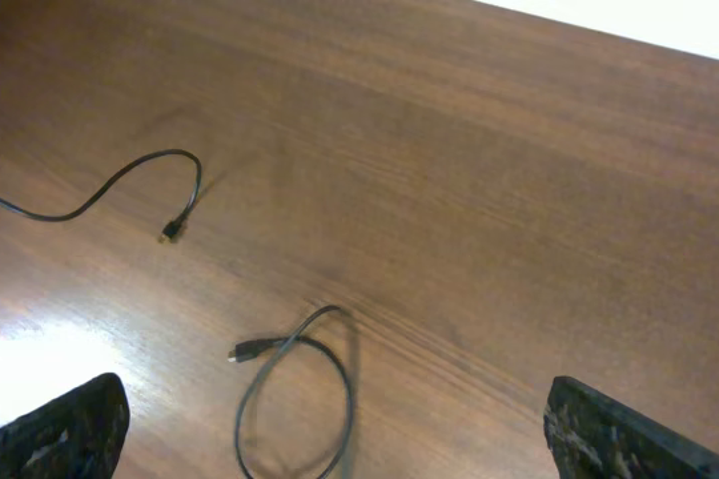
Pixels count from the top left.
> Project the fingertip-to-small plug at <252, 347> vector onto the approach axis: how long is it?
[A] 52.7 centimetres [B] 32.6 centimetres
[B]
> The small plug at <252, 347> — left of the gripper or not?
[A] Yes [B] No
[A]
